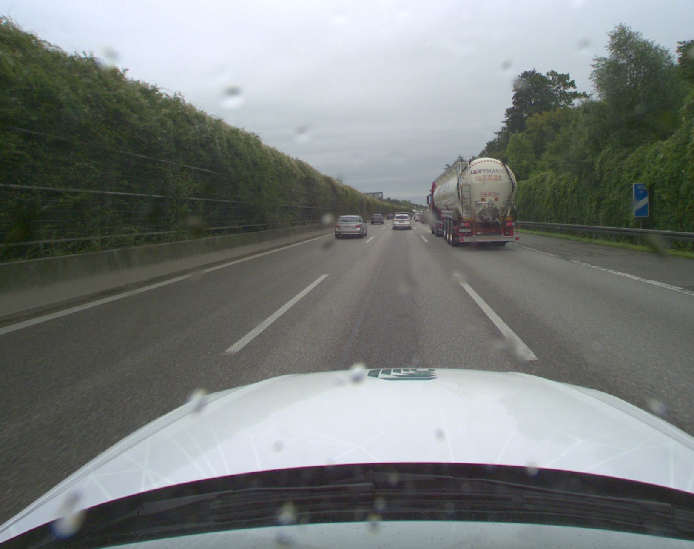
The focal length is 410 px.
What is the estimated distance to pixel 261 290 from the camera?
8769 millimetres

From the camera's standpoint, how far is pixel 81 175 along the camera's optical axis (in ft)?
30.1

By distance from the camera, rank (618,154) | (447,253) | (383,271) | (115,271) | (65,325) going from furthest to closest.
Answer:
(618,154)
(447,253)
(383,271)
(115,271)
(65,325)

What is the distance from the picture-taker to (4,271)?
7.04 meters

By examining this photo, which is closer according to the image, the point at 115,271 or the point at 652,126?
the point at 115,271

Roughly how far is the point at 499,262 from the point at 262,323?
27.4ft

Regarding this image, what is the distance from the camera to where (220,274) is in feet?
37.1

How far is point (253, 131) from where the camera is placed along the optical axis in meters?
19.0

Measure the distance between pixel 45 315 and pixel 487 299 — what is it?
709cm

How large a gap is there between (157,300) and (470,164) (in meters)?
11.5

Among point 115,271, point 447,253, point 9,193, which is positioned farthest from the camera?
point 447,253

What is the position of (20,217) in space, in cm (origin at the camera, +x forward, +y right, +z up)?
(794, -568, 106)

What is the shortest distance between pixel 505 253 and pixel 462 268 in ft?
15.1

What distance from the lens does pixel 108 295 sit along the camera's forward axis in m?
8.63

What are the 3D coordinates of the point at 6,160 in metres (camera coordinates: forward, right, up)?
(7.52, -5.71, 1.95)

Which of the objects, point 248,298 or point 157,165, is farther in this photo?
point 157,165

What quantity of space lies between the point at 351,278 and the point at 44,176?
6.24 metres

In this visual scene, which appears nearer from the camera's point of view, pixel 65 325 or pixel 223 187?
pixel 65 325

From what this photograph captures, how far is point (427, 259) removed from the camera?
44.1 feet

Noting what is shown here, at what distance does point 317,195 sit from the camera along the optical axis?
1251 inches

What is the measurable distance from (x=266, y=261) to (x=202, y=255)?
6.59 ft

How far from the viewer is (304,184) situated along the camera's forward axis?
2894cm

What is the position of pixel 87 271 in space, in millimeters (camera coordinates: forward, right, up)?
(8643, -4897, 133)
